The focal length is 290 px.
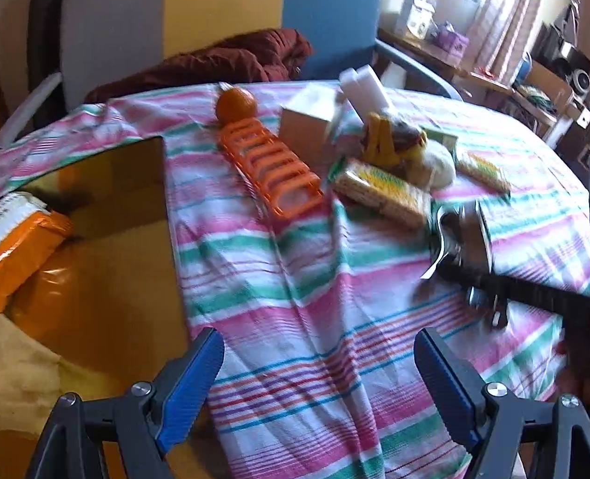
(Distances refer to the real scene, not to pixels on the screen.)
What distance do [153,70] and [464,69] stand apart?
102.9 cm

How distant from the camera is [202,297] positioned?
0.606 feet

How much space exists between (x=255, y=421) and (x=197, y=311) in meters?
0.08

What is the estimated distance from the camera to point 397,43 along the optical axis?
971mm

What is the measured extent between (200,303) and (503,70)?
71.25 inches

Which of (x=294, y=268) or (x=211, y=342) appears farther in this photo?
(x=294, y=268)

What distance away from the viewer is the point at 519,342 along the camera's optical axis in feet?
0.59

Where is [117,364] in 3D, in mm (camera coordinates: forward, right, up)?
(149, -119, -80)

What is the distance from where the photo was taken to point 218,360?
110 millimetres

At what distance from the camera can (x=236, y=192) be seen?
25.1cm

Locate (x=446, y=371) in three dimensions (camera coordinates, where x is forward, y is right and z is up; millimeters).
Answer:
(77, 49, -44)

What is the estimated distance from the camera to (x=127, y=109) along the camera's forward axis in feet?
1.05

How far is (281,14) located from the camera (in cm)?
70.3

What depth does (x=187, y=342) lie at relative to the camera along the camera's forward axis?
16.6 cm

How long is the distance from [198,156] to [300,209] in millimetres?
125

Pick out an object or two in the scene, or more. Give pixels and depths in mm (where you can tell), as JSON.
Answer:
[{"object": "open cardboard box", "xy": [138, 186], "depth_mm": 234}, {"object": "orange packet", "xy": [22, 246]}, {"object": "cracker packet", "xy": [381, 191], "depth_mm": 244}, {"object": "dark red garment", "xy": [231, 61], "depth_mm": 500}, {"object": "round tabletop", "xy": [325, 322], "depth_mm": 185}, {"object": "orange rack", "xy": [274, 168], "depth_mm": 254}]

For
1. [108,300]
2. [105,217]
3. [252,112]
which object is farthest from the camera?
[252,112]

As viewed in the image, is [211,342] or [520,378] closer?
[211,342]
